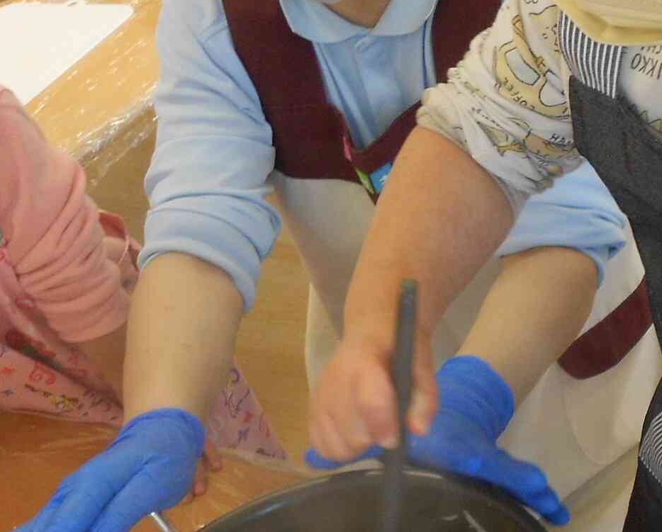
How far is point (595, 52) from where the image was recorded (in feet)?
2.25

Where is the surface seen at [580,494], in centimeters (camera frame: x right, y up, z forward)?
(30, -27, 124)

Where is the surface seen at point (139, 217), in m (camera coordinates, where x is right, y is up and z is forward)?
(-0.39, 0.10, 2.17)

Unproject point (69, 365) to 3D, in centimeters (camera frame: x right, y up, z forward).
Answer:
(-30, -12, 123)

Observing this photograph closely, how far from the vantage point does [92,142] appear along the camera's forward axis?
1.38 meters

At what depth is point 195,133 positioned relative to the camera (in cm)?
105

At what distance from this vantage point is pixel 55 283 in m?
1.08

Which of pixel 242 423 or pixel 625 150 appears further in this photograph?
pixel 242 423

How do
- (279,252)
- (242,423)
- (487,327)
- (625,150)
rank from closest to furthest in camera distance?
(625,150), (487,327), (242,423), (279,252)

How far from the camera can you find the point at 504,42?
0.77 m

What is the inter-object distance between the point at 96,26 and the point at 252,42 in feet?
2.22

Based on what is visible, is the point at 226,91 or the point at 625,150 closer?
the point at 625,150

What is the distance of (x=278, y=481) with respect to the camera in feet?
2.98

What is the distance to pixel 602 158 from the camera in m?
0.73

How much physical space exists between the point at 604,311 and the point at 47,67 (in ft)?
3.04

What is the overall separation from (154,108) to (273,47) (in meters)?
0.28

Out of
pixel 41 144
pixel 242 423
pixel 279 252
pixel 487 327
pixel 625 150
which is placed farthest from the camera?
pixel 279 252

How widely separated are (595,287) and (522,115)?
0.27m

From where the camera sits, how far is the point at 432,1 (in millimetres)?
998

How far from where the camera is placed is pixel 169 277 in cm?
98

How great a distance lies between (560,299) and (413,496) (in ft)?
1.05

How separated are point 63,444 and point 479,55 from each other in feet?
1.74
